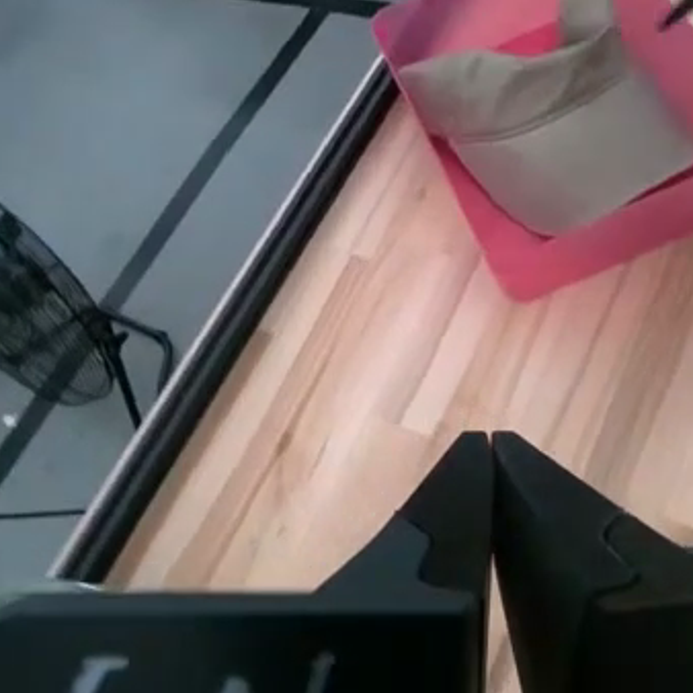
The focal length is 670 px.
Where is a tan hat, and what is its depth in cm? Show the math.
Position in the image: (562, 130)
Edges: (465, 164), (634, 67)
Size in pixels = sqrt((634 - 465)**2 + (164 - 67)**2) = 195 px
Real size ~ 13.0 cm
Depth = focal length * real size / size in pixels = 670 * 13.0 / 195 = 44.7 cm
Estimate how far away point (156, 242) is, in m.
1.695
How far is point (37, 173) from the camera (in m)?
1.929
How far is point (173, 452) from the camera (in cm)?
44.4
